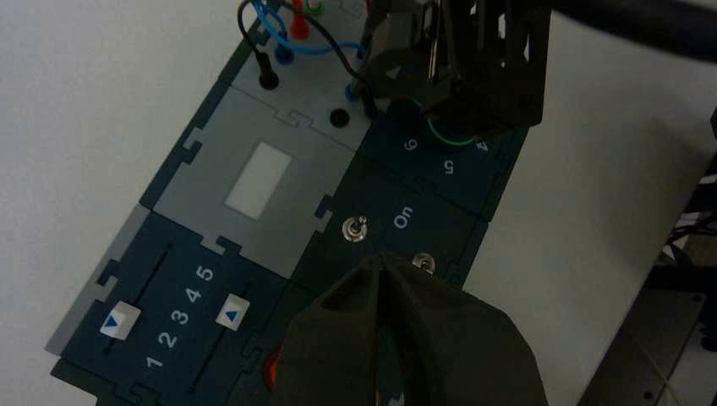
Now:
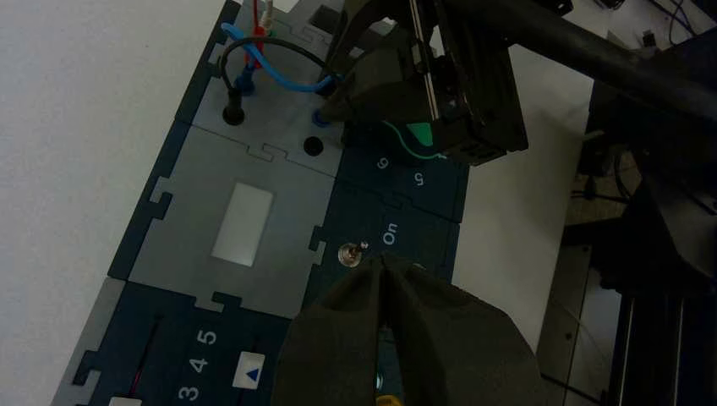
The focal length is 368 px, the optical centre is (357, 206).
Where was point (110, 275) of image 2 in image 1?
[140, 202]
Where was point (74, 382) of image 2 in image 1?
[98, 282]
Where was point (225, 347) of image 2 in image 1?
[218, 286]
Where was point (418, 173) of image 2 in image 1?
[448, 161]
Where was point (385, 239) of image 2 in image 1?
[396, 222]
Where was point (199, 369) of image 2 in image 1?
[192, 298]
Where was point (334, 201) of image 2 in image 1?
[350, 174]
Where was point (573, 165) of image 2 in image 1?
[686, 189]
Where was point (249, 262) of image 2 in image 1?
[256, 216]
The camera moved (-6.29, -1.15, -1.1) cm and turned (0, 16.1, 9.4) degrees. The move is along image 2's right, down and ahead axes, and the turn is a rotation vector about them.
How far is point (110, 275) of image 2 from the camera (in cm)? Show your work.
Match in image 1: (140, 202)
Lens distortion: small
With the camera's turn undone = (140, 202) rotated by (0, -16.1, -9.4) degrees = (-29, 255)
Parallax in x = -29 - 110 = -139 px
Pixels from centre = -29 - 357 = -386 px
Depth = (focal length * move right - pixels from centre * move ahead) / parallax = (368 * (-6.29) - (-386) * (-1.1)) / (-139) = (-2314.72 - 424.6) / (-139) = -2739.32 / (-139) = 19.7 cm
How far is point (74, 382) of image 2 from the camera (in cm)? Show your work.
Match in image 1: (98, 282)
Lens distortion: small
With the camera's turn undone = (98, 282) rotated by (0, -16.1, -9.4) degrees = (-77, 368)
Parallax in x = -77 - 74 = -151 px
Pixels from centre = -77 - 357 = -434 px
Depth = (focal length * move right - pixels from centre * move ahead) / parallax = (368 * (-6.29) - (-434) * (-1.1)) / (-151) = (-2314.72 - 477.4) / (-151) = -2792.12 / (-151) = 18.5 cm
